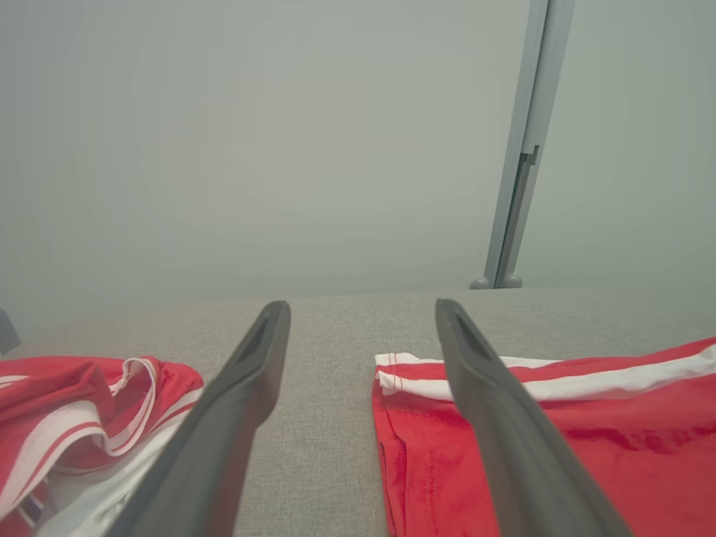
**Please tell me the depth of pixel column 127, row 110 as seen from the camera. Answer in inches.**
22.1

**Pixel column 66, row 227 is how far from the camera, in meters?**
0.623

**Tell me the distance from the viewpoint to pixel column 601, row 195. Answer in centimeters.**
70.5

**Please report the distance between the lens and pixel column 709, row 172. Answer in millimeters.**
695

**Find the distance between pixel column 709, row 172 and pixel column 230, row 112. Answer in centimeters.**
91.0

